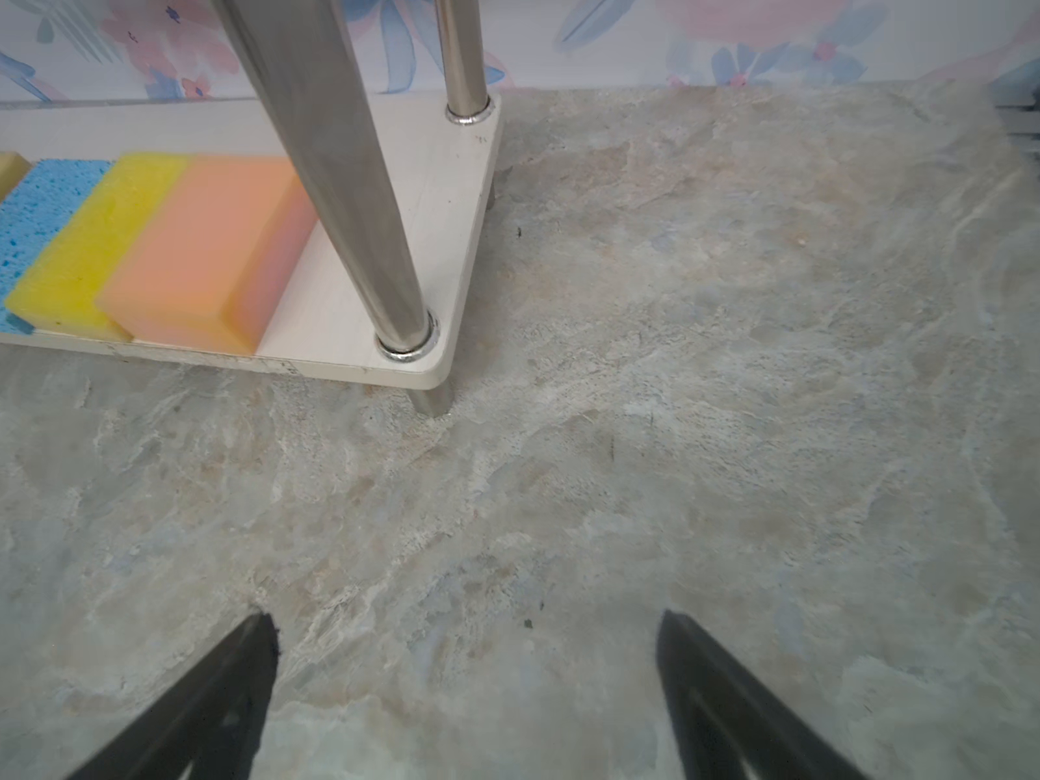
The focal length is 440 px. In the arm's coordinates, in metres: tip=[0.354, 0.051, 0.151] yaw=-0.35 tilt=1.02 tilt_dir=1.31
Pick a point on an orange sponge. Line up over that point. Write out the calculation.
Orange sponge: pixel (197, 283)
Going straight down, the gripper lands at: (498, 657)
Error right in the image: about -0.123 m
Error up in the image: about 0.136 m
Image right, in the arm's axes = (cos(yaw), sin(yaw)) = (cos(-0.35), sin(-0.35)) = (0.939, -0.343)
Image up, in the arm's axes = (-sin(yaw), cos(yaw)) = (0.343, 0.939)
Move = error right * image right + error up * image up = -0.123 * (0.939, -0.343) + 0.136 * (0.343, 0.939) = (-0.069, 0.170) m
Target = tip + move = (0.354, 0.051) + (-0.069, 0.170) = (0.285, 0.221) m
Distance to move = sqrt((-0.069)^2 + 0.170^2) = 0.183 m
Lined up before the move (within 0.02 m)? 0.183 >= 0.02, so no
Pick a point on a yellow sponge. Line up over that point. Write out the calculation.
Yellow sponge: pixel (59, 285)
Going straight down, the gripper lands at: (498, 657)
Error right in the image: about -0.216 m
Error up in the image: about 0.158 m
Image right, in the arm's axes = (cos(yaw), sin(yaw)) = (cos(-0.35), sin(-0.35)) = (0.939, -0.343)
Image up, in the arm's axes = (-sin(yaw), cos(yaw)) = (0.343, 0.939)
Move = error right * image right + error up * image up = -0.216 * (0.939, -0.343) + 0.158 * (0.343, 0.939) = (-0.149, 0.222) m
Target = tip + move = (0.354, 0.051) + (-0.149, 0.222) = (0.205, 0.273) m
Distance to move = sqrt((-0.149)^2 + 0.222^2) = 0.267 m
Lined up before the move (within 0.02 m)? 0.267 >= 0.02, so no
